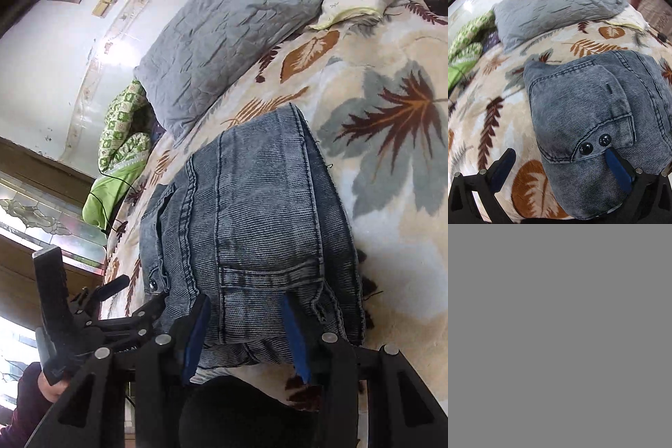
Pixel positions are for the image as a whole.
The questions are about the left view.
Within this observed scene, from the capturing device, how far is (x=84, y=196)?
1.16 m

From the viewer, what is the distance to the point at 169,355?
0.230ft

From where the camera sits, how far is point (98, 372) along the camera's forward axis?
2.12 inches

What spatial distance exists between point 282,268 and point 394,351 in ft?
0.24

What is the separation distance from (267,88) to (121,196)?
638 millimetres

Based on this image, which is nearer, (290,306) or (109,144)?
(290,306)

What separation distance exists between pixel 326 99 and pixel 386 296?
166mm

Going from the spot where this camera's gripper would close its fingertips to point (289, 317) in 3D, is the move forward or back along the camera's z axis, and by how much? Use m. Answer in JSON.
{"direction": "back", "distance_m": 0.034}

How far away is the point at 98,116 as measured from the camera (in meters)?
0.95

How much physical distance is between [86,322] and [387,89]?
0.36 metres

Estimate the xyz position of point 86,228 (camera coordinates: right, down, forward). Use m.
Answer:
(-0.849, 0.004, 1.108)

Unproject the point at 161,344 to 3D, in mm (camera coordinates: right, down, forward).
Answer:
(-27, 48, 74)

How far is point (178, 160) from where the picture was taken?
0.49 m

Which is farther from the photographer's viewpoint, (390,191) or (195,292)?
(195,292)

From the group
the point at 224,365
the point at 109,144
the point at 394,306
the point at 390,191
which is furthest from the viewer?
the point at 109,144

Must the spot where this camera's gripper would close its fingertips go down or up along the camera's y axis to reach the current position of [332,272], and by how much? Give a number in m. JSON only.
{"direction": "up", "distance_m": 0.023}

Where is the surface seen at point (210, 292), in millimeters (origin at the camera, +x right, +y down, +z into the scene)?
(-10, 45, 136)

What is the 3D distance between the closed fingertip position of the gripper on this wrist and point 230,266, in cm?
2.4

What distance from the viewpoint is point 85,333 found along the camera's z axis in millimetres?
150

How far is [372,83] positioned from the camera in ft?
0.40

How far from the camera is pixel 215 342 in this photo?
0.13 meters

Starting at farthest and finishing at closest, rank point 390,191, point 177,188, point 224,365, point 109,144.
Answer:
1. point 109,144
2. point 177,188
3. point 224,365
4. point 390,191

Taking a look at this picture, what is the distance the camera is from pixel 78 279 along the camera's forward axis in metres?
0.94

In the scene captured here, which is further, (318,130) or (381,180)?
(318,130)

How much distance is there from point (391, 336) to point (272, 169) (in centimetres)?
12.3

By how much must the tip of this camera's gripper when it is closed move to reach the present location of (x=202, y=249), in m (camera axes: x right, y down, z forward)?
(-0.028, -0.030, 0.023)

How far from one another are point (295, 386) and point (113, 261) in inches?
26.26
